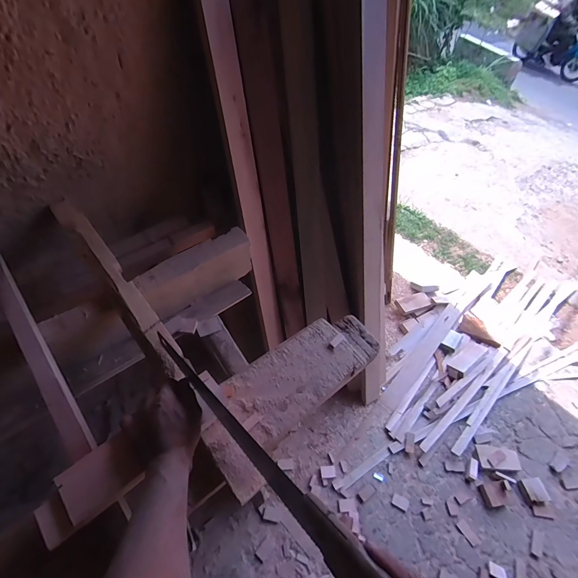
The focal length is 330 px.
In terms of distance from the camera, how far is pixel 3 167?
0.687 meters

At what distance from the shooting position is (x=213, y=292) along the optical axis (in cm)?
82.9

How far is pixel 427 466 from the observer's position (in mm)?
1180

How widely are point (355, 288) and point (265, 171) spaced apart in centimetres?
46.4

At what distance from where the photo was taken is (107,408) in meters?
1.148

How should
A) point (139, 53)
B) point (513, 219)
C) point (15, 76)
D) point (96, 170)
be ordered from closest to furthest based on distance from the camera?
point (15, 76) → point (139, 53) → point (96, 170) → point (513, 219)

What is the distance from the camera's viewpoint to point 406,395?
4.334 ft

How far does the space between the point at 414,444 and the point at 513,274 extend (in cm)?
128.4

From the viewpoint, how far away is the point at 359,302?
3.484 feet

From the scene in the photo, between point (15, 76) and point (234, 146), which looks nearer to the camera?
point (15, 76)

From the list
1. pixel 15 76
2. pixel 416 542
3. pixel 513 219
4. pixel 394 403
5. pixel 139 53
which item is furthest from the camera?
pixel 513 219

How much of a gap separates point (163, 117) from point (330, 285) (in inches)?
26.20

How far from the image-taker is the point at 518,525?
1.093 meters

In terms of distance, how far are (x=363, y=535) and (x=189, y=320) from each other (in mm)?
882

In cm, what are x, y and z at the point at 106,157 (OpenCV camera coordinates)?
(-45.0, -32.6, 81.3)

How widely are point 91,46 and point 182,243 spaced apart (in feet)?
1.518

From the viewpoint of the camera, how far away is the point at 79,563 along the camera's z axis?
43.0 centimetres

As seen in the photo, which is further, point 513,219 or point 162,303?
point 513,219

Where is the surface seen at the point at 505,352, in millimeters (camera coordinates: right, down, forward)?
(954, 281, 1449)

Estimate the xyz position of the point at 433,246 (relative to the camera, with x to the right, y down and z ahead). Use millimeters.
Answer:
(900, -268, 2051)

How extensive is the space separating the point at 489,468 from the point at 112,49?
164.6cm

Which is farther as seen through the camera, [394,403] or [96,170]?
[394,403]

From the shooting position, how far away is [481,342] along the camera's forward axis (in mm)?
1479
